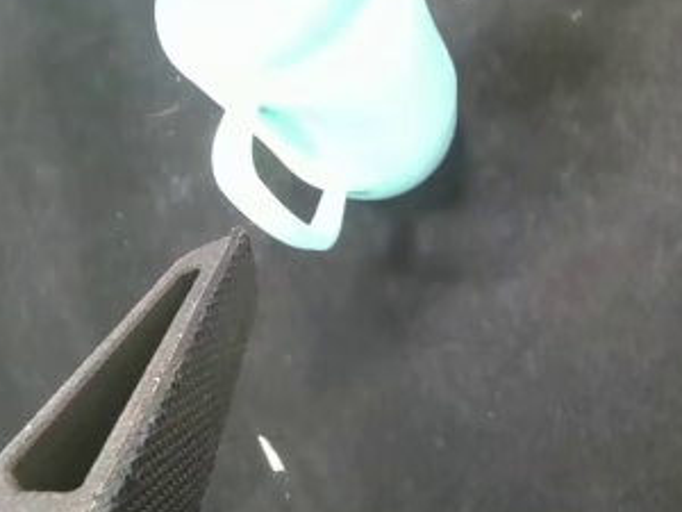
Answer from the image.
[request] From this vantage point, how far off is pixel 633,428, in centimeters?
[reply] 22.5
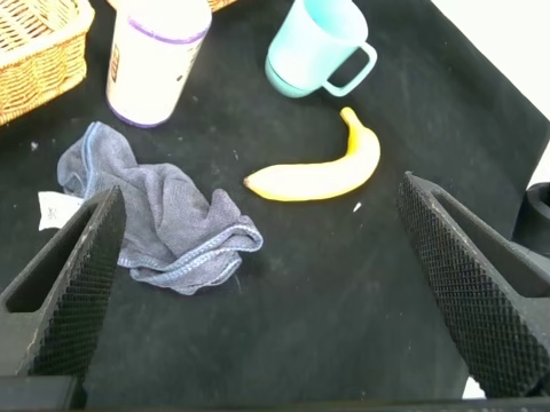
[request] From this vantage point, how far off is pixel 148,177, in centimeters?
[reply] 26.1
